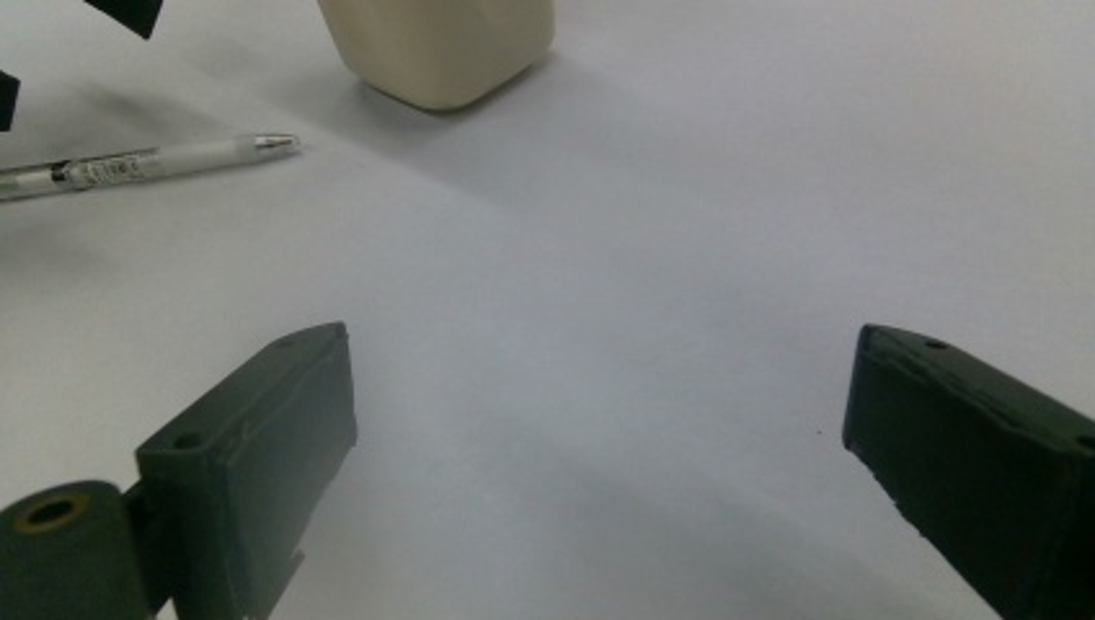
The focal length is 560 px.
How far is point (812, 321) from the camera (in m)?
0.156
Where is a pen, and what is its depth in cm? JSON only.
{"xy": [71, 174], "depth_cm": 22.2}
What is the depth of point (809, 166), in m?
0.196
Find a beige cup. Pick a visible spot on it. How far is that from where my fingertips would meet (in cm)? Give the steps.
Where the fingertips would meet: pixel (591, 342), depth ≈ 11.2 cm
Beige cup: pixel (435, 50), depth ≈ 21.0 cm
Ahead = object depth − fingertip depth = 21.0 − 11.2 = 9.8 cm
Right of the fingertips ≈ -5.1 cm
Down from the fingertips ≈ -10.4 cm
Distance = √(ahead² + right² + down²) = √(9.8² + (-5.1)² + (-10.4)²) = 15.2 cm
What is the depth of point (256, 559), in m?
0.065
